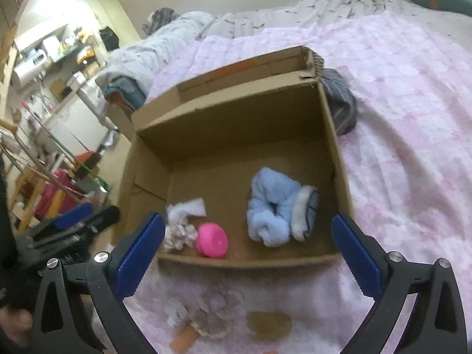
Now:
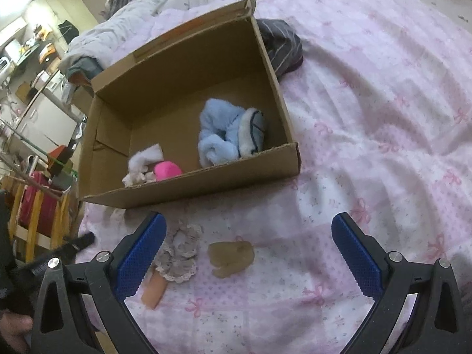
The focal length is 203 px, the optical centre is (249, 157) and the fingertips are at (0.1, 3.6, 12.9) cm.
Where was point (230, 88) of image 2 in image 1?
[283, 150]
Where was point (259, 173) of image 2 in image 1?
[311, 261]
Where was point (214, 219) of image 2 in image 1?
[256, 290]
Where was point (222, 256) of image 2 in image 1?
[260, 323]
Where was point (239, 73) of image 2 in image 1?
[294, 136]
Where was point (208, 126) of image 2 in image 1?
[260, 196]
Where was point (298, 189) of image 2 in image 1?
[342, 272]
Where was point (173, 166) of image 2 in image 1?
[218, 231]
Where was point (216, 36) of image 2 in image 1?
[277, 97]
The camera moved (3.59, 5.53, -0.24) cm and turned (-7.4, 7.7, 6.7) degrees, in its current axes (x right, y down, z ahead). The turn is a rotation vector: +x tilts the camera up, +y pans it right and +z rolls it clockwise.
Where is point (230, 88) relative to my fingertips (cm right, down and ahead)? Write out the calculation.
Same point in image 1: (283, 150)
Lens distortion: too large to triangulate
Depth ≈ 30.0 cm
Right of the camera ≈ -3.0 cm
Down from the camera ≈ -10.7 cm
From the fingertips = (right, down, depth) − fingertips = (-3.0, -10.7, 30.0) − (0.1, 3.6, 12.9) = (-3.1, -14.3, 17.1) cm
Is that point where the fingertips would close? no
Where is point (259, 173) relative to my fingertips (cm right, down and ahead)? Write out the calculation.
Same point in image 1: (311, 261)
Lens distortion: too large to triangulate
Depth ≈ 18.9 cm
Right of the camera = (x − centre x) × depth / focal length = (259 − 249) × 18.9 / 203 = 0.9 cm
Down from the camera = (y − centre y) × depth / focal length = (173 − 157) × 18.9 / 203 = 1.5 cm
From the fingertips = (right, down, depth) − fingertips = (0.9, 1.5, 18.9) − (0.1, 3.6, 12.9) = (0.8, -2.1, 6.0) cm
Is that point where the fingertips would close? no
